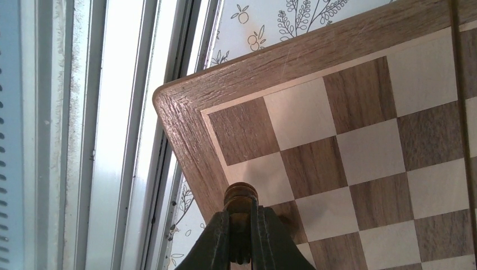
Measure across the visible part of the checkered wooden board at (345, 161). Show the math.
True size ≈ 12.1 cm
Edges: (226, 175), (462, 149)
Size in the image = √((462 - 226)² + (175 - 149)²) = 237 px
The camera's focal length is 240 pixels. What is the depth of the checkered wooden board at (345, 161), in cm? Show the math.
Depth = focal length · true size / size in the image = 240 · 12.1 / 237 = 12.3 cm
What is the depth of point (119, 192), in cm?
17.1
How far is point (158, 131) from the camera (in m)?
0.158
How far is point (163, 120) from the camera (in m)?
0.130
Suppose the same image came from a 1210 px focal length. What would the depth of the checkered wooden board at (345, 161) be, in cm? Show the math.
Depth = focal length · true size / size in the image = 1210 · 12.1 / 237 = 61.8 cm
